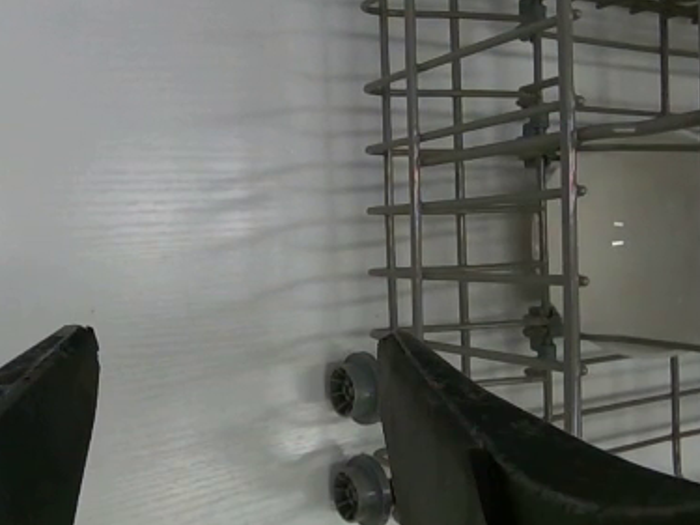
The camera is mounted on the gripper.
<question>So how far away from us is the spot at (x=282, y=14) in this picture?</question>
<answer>366 millimeters</answer>
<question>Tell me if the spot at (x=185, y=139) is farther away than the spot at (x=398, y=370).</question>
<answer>yes</answer>
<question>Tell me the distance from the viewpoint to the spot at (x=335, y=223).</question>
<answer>381 millimeters</answer>
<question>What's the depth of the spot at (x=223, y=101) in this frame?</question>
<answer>349 millimeters</answer>
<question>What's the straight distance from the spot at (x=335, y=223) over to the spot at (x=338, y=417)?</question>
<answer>101 millimeters</answer>
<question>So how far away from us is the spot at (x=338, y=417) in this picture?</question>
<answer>381 millimeters</answer>
